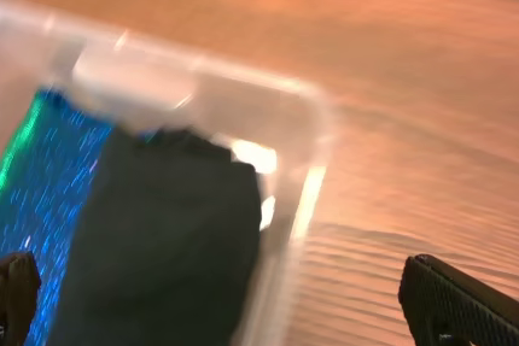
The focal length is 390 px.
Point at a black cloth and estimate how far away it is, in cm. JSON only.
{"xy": [167, 230], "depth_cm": 25.9}
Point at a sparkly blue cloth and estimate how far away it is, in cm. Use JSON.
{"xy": [38, 191], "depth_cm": 32.9}
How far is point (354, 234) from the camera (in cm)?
32.9
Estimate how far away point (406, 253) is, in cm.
32.2
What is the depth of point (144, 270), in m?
0.257
